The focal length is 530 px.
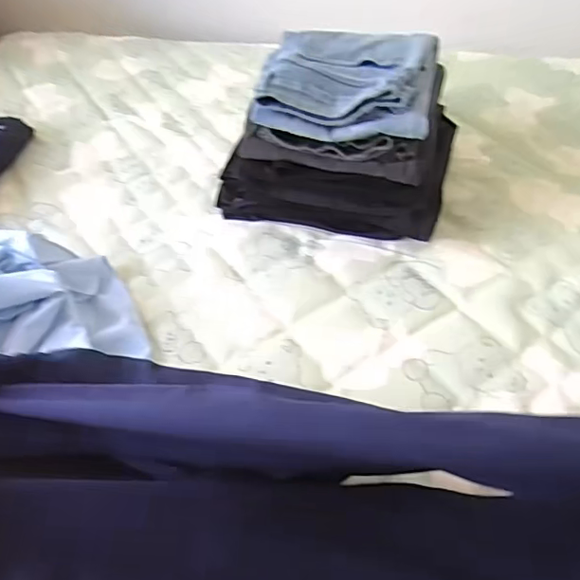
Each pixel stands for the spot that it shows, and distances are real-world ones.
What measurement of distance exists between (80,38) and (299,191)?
0.851m

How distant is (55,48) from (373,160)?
0.955 metres

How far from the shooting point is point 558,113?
100.8cm

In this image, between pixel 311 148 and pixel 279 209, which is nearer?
pixel 311 148

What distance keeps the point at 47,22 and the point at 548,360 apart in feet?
5.409

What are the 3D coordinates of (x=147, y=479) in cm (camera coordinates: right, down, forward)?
(-13.5, 17.9, 50.6)

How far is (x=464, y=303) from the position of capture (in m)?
0.746

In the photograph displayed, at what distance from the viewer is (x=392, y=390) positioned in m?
0.648

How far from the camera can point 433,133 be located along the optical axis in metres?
0.763

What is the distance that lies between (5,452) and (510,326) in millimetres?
605

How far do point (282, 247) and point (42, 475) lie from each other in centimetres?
46.6

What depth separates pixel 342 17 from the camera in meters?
2.118

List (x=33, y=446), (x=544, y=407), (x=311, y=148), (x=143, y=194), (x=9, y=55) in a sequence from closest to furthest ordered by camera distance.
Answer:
(x=33, y=446)
(x=544, y=407)
(x=311, y=148)
(x=143, y=194)
(x=9, y=55)

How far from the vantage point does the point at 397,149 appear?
2.385 ft

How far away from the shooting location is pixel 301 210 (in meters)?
0.844

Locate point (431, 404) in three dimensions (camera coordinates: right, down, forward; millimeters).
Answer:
(174, 140, 656)

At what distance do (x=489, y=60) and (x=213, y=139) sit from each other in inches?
23.14

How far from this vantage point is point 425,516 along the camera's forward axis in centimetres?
51.6

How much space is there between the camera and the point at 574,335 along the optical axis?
72.0cm

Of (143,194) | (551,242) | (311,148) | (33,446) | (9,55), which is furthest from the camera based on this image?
(9,55)

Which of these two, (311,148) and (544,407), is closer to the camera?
(544,407)

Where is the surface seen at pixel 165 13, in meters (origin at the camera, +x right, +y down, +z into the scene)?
(-0.447, -0.992, 1.916)

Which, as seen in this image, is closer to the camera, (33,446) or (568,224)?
(33,446)
